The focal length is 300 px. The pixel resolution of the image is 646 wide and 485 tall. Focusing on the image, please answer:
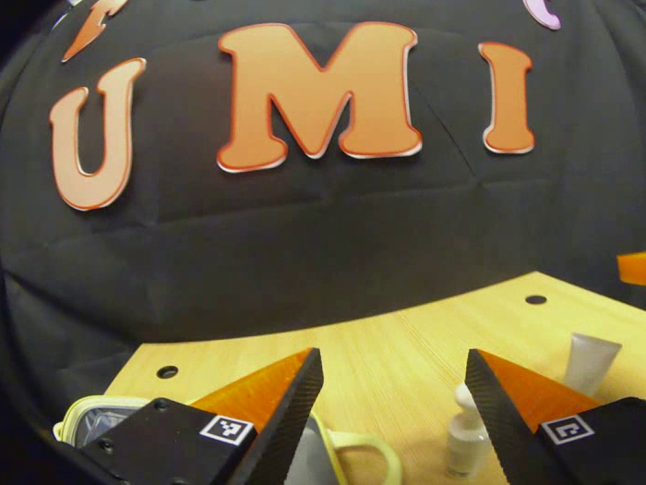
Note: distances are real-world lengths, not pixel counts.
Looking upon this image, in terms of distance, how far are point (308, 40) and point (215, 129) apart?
0.843 feet

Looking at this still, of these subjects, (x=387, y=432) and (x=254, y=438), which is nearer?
(x=254, y=438)

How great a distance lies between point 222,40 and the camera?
16.48 inches

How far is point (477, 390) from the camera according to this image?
112 millimetres

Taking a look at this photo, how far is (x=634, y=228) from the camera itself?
54.8 cm

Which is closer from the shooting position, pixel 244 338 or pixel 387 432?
pixel 387 432

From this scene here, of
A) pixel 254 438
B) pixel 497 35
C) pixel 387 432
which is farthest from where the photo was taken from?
pixel 497 35

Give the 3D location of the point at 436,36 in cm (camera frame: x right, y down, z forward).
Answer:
(20.9, -50.4, 45.2)

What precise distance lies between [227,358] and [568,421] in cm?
65.7

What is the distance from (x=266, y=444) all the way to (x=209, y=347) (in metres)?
0.667

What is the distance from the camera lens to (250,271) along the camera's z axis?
596 mm

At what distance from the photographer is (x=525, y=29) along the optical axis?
44.0cm

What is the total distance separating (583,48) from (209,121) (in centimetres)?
107.2

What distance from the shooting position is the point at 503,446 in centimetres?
6.7

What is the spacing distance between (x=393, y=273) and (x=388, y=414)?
1.136 feet

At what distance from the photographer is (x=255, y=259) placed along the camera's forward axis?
58.6cm

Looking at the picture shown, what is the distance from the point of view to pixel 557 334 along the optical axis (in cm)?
41.0

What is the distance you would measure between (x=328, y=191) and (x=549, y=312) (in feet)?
1.840

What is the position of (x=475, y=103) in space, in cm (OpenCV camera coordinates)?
(31.1, -34.3, 50.6)

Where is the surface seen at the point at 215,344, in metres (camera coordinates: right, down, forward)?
(-0.277, 0.278, 0.660)

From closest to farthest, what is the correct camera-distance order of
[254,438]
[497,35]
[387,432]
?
[254,438] → [387,432] → [497,35]

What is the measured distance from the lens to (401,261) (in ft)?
2.032

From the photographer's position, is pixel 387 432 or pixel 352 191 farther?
pixel 352 191
